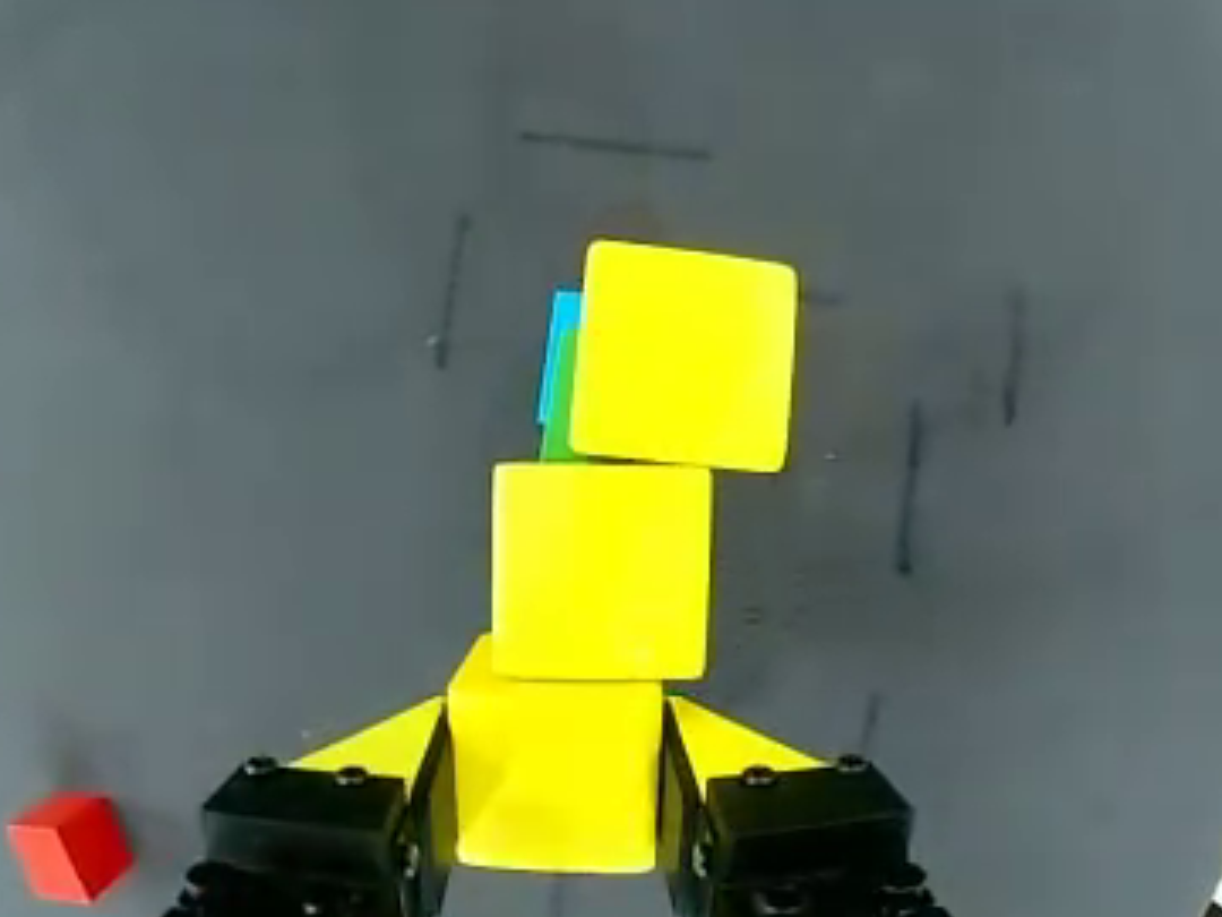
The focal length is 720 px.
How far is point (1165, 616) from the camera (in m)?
0.176
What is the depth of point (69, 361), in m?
0.192
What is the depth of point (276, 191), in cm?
19.0
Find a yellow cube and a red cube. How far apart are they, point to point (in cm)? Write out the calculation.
Yellow cube: at (683, 344), depth ≈ 9.8 cm
Red cube: at (72, 854), depth ≈ 16.1 cm
Difference across the image ≈ 23.1 cm
Depth difference = 16.1 - 9.8 = 6.3 cm
Total distance = sqrt(difference across the image^2 + depth difference^2) = sqrt(23.1^2 + 6.3^2) = 23.9 cm
